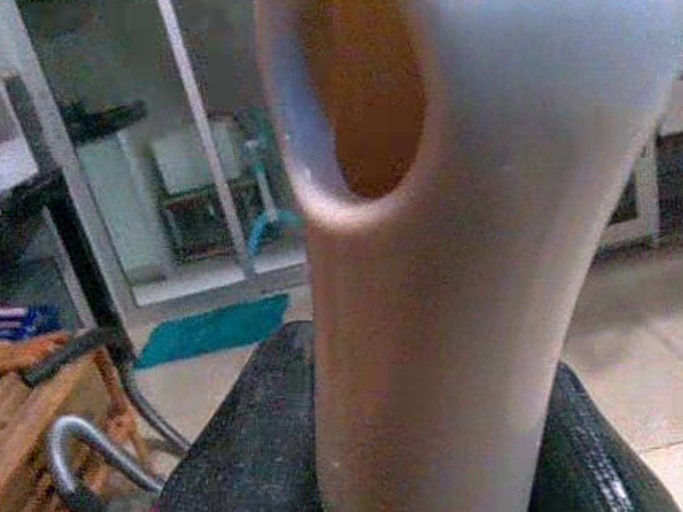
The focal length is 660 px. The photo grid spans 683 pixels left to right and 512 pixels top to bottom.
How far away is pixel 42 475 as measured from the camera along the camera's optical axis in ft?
3.771

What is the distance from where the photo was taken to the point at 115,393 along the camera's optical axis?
52.60 inches

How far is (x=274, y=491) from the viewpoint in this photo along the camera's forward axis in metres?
0.059

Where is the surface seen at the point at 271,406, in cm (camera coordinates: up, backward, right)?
(-1.6, -6.9, -0.7)

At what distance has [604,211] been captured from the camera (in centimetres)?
5.7

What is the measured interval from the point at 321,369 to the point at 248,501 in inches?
0.61

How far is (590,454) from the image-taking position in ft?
0.213

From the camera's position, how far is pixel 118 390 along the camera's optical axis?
1.341m

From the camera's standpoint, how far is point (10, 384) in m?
1.179

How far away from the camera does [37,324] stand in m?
1.482

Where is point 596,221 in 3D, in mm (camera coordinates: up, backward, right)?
(3, -57, 22)

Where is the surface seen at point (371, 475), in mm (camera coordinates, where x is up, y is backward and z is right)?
(-19, -54, 2)

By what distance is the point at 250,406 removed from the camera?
0.232 feet
